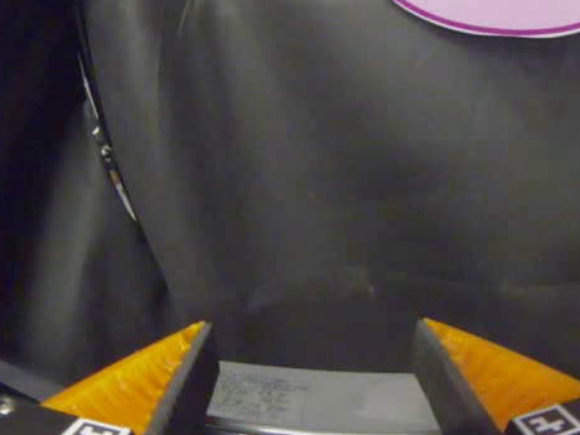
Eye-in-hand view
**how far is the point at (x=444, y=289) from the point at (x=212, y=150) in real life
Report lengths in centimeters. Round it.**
Straight-line distance, the point at (x=212, y=150) to the point at (x=444, y=289): 22 cm.

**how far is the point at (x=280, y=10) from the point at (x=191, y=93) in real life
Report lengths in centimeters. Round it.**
Straight-line distance, the point at (x=191, y=93) to the point at (x=280, y=10): 9 cm.

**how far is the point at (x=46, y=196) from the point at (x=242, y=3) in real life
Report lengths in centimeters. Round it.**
Straight-line distance, the point at (x=242, y=3) to the point at (x=46, y=196): 24 cm.

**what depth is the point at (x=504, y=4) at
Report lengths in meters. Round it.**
The distance from the camera to the point at (x=504, y=4) is 0.20 m.

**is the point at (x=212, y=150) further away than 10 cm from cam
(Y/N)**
Y.

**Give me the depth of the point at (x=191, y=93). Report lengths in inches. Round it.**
In this image, the depth of the point at (x=191, y=93) is roughly 11 in.

